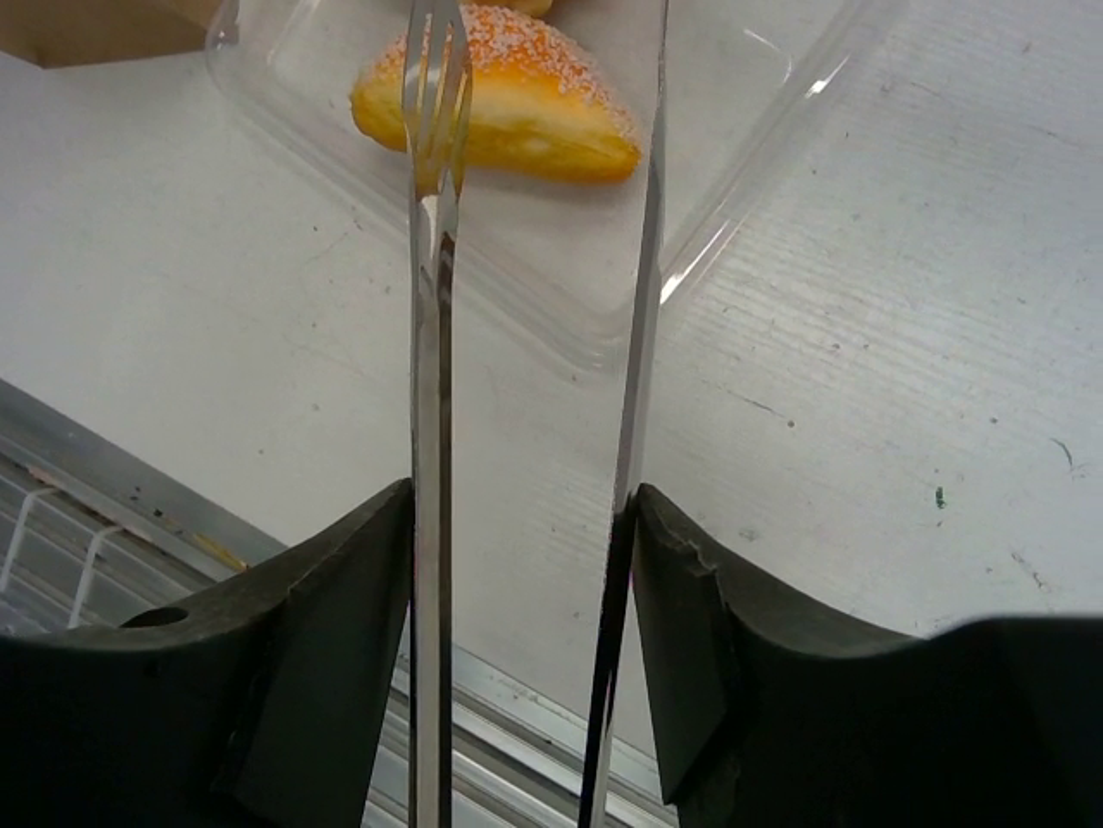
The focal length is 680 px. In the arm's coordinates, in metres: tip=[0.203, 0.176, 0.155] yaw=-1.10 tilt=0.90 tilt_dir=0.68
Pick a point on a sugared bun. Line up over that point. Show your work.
Sugared bun: pixel (517, 112)
Going straight down, the gripper lands at: (621, 459)
Gap right in the image ≈ -0.027 m
Gap up in the image ≈ 0.123 m
Image right, in the arm's axes = (cos(yaw), sin(yaw)) = (cos(-1.10), sin(-1.10)) = (0.454, -0.891)
Image up, in the arm's axes = (-sin(yaw), cos(yaw)) = (0.891, 0.454)
Move = gap right · image right + gap up · image up = -0.027 · (0.454, -0.891) + 0.123 · (0.891, 0.454) = (0.097, 0.080) m
Target = tip + move = (0.203, 0.176) + (0.097, 0.080) = (0.300, 0.256) m
Distance to move = √(0.097² + 0.080²) = 0.126 m
Lined up before the move (within 0.02 m)? 0.126 ≥ 0.02, so no
